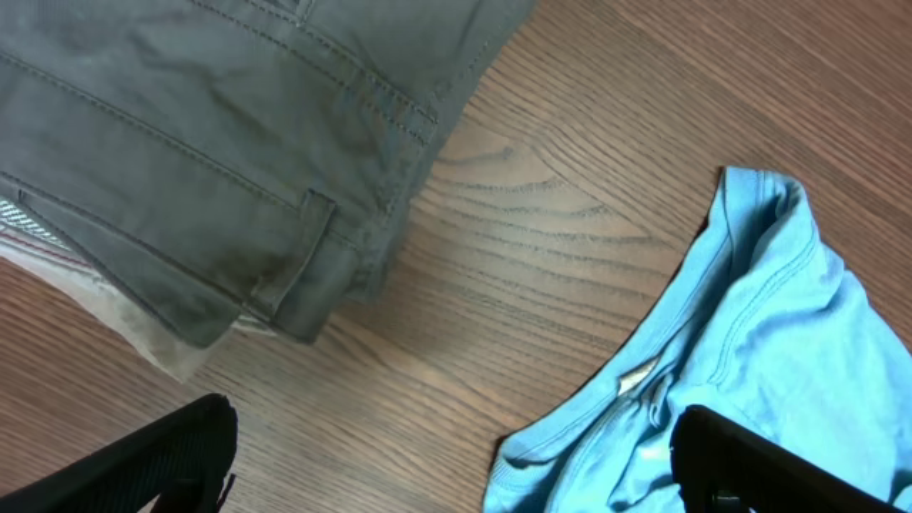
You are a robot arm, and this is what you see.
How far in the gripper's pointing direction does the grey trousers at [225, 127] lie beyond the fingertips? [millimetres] about 87mm
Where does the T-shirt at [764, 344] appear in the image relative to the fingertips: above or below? above
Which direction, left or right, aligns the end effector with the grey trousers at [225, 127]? left
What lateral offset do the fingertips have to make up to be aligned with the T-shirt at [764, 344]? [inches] 6.7in right
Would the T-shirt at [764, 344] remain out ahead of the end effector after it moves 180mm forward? nope
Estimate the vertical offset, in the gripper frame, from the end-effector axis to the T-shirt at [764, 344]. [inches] 3.3in down
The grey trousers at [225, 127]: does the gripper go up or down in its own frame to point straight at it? up
